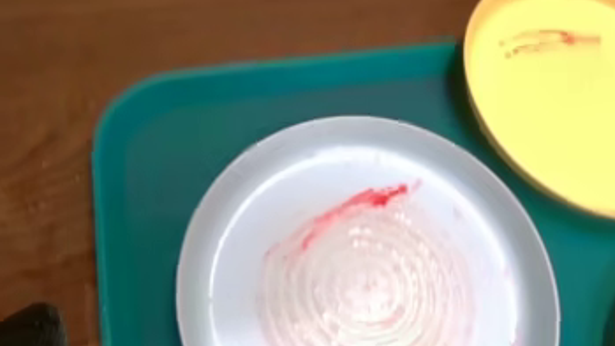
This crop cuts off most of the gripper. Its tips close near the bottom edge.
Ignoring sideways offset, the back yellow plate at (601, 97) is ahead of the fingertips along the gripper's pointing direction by 11.1 inches.
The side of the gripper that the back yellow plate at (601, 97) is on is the right.
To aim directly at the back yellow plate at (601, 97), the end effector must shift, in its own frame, down.
